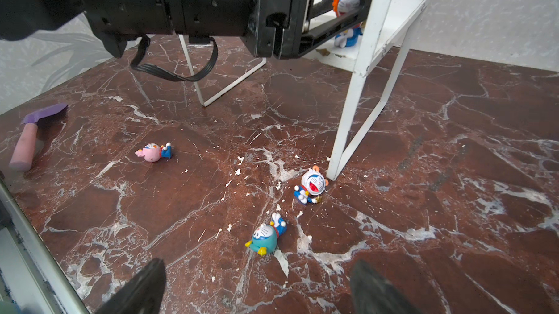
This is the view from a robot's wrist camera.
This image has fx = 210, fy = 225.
Input: Is the teal yellow-horned plastic figurine seen at 263,242's pixel column index in the image lower than the pink figurine seen at 152,152's?
Output: No.
Input: Assuming they are the same real size, which would fill less of this camera's frame, the teal yellow-horned plastic figurine seen at 263,242 or the pink figurine seen at 152,152?
Output: The pink figurine.
Input: If the pink figurine seen at 152,152 slides right in the image, does the sideways gap between it and the teal yellow-horned plastic figurine seen at 263,242 get smaller?
Output: Yes.
